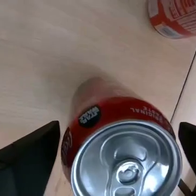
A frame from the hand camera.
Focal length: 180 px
**Question:** Distance of the red can at (121, 146) from the gripper fingertips?
**Answer:** 27 mm.

